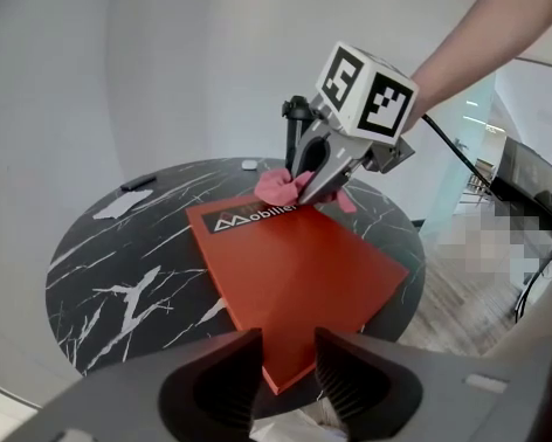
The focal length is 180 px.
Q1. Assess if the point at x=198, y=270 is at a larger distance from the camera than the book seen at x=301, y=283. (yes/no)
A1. yes

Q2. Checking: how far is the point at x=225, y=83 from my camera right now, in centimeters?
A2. 72.7

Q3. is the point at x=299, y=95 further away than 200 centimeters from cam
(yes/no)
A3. no

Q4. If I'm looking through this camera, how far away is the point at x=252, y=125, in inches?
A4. 33.5

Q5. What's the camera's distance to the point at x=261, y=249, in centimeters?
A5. 16.4

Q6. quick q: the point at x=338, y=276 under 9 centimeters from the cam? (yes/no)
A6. no

